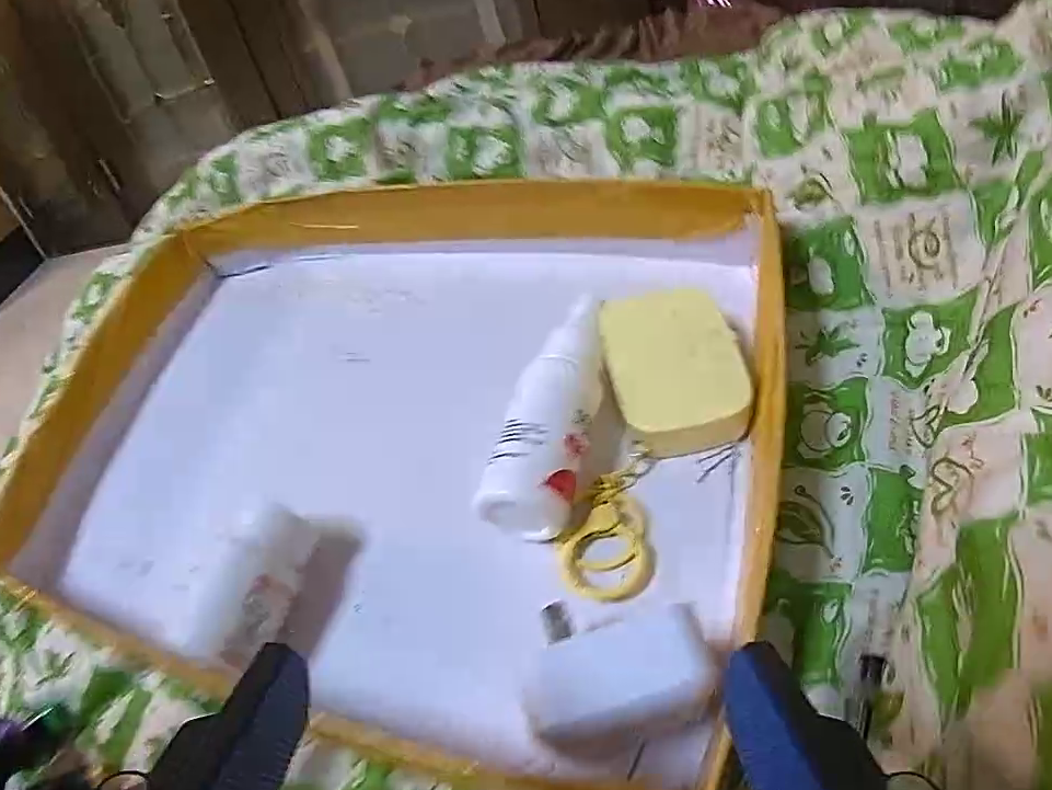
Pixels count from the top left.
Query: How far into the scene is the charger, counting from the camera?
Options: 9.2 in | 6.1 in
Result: 6.1 in
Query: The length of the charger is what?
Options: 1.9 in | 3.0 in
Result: 1.9 in
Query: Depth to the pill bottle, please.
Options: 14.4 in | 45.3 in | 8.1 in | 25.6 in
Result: 8.1 in
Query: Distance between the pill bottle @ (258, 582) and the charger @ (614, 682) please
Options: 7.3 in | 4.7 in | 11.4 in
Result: 4.7 in
